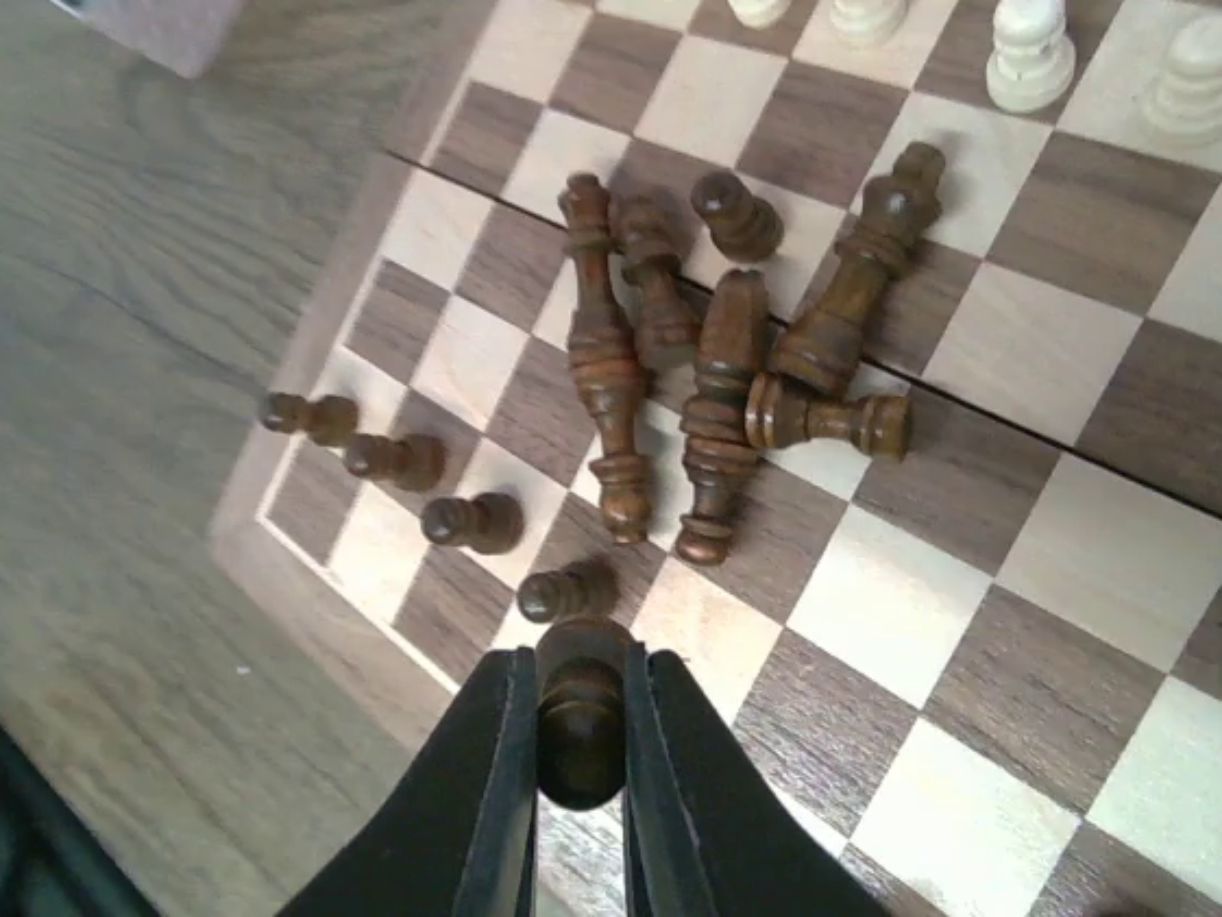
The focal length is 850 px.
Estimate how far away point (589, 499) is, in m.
0.210
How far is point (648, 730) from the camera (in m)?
0.073
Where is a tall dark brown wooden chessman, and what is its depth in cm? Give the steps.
Pixel: (608, 377)
Endpoints: (569, 178), (641, 541)
Apparent size = sqrt((641 - 569)^2 + (541 - 178)^2) = 370 px
True size: about 8.9 cm
Depth = focal length * true size / apparent size = 850 * 8.9 / 370 = 20.4 cm
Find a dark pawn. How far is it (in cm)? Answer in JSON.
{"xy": [484, 523], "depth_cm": 20.7}
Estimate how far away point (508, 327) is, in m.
0.230
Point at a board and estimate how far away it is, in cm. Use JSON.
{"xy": [983, 650], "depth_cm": 16.2}
